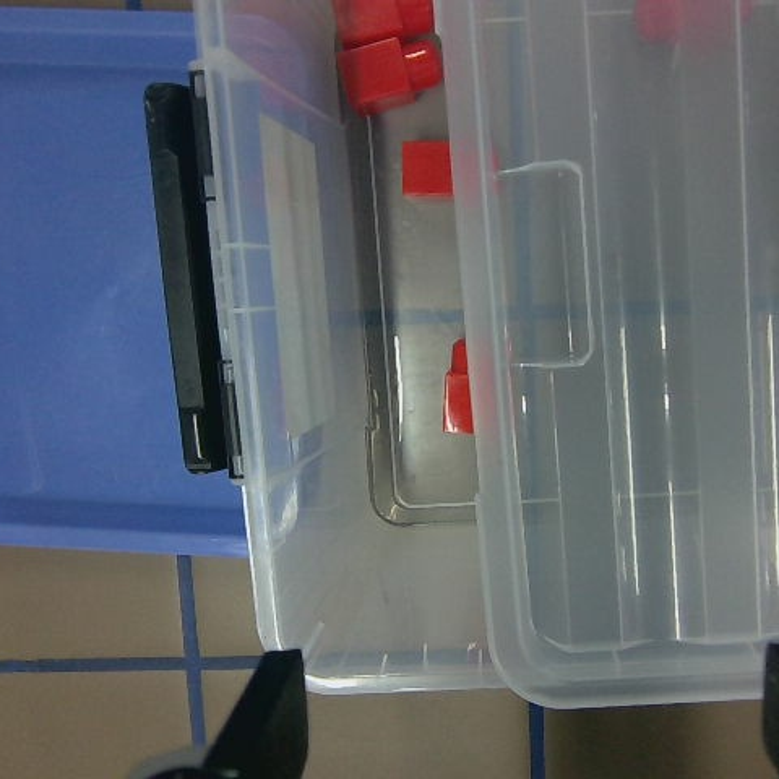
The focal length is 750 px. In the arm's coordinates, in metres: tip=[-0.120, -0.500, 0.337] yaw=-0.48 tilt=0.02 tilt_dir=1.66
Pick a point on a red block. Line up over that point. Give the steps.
Red block: pixel (387, 73)
Spot straight below the gripper: (500, 431)
Gap right in the picture ≈ -0.062 m
Gap up in the picture ≈ 0.215 m
Picture right, in the arm's axes = (cos(yaw), sin(yaw)) = (cos(-0.48), sin(-0.48)) = (0.887, -0.462)
Picture up, in the arm's axes = (-sin(yaw), cos(yaw)) = (0.462, 0.887)
Move = gap right * picture right + gap up * picture up = -0.062 * (0.887, -0.462) + 0.215 * (0.462, 0.887) = (0.044, 0.219) m
Target = tip + move = (-0.120, -0.500) + (0.044, 0.219) = (-0.076, -0.281) m
Length of the move = sqrt(0.044^2 + 0.219^2) = 0.223 m
Lined up already (within 0.02 m)? 0.223 >= 0.02, so no
